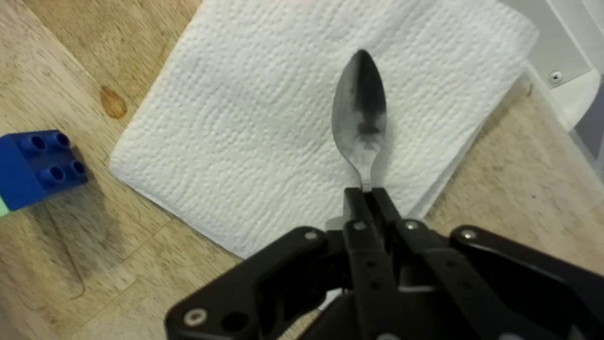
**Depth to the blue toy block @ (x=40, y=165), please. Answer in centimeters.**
16.4 centimeters from the camera.

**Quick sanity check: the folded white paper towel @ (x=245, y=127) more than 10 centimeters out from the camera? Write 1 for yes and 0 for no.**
1

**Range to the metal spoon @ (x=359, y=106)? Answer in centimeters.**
Roughly 15.1 centimeters from the viewpoint.

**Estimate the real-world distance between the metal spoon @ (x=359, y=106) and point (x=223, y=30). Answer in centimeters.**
The distance is about 7.7 centimeters.

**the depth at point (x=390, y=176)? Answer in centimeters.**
The depth is 17.6 centimeters.

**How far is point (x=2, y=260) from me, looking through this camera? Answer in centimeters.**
Approximately 20.4 centimeters.

